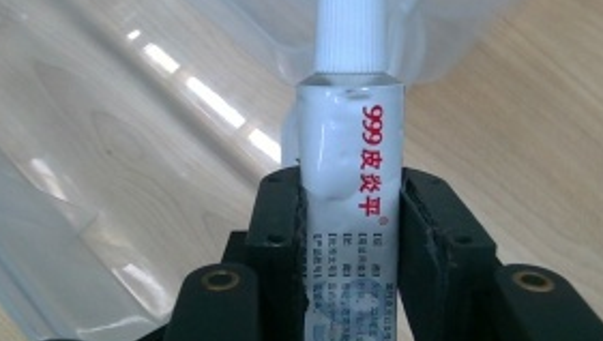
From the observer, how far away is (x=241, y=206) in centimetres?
26.9

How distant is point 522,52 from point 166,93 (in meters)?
0.223

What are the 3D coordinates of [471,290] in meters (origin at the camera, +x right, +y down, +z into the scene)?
(0.027, 0.019, 0.073)

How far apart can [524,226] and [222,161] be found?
17.7cm

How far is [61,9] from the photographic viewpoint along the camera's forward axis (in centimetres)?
31.2

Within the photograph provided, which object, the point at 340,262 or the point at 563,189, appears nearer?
the point at 340,262

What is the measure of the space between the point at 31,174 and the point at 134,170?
62 mm

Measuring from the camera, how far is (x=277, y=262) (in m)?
0.075

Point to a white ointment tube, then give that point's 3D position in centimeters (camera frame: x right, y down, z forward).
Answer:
[350, 176], at (0.9, 0.1, 9.0)

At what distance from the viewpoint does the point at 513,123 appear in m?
0.276

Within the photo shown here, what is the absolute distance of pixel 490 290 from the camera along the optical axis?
0.071m

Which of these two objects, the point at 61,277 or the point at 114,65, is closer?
the point at 61,277

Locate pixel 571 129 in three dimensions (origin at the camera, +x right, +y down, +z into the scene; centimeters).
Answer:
(16.0, -2.4, 27.3)

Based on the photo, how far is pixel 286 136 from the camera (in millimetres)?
279

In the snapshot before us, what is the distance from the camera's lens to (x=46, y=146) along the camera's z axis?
284mm

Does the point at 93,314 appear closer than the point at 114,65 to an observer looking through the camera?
Yes

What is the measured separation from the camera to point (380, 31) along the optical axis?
0.093 m

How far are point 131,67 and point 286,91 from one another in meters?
0.100

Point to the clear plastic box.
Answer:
(71, 80)
